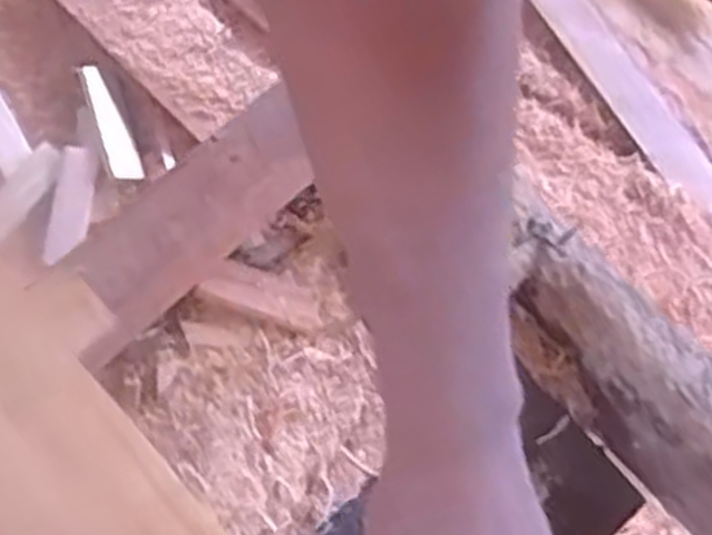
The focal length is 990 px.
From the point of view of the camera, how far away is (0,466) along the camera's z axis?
0.447 m

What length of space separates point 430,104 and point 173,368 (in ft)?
1.026

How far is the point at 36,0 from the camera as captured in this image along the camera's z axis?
123.9cm

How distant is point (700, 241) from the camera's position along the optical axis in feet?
3.722

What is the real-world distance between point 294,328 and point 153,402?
4.01 inches

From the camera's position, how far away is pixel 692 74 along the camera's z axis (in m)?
1.257

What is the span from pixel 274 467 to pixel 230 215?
0.489 feet

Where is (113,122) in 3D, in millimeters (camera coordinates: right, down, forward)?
(-295, -176, 1177)

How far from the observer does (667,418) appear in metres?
0.638

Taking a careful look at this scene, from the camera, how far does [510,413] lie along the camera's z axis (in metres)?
0.416

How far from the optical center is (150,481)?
465mm

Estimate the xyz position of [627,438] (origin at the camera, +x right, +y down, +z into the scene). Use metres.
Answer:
(0.171, 0.111, 0.682)

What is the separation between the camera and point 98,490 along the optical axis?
1.494 feet

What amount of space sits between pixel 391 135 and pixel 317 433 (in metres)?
0.311

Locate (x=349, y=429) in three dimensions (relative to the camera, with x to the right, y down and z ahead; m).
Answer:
(-0.006, 0.098, 0.610)

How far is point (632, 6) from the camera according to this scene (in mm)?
1281

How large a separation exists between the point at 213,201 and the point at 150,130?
649mm

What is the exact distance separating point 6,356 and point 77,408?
45 mm
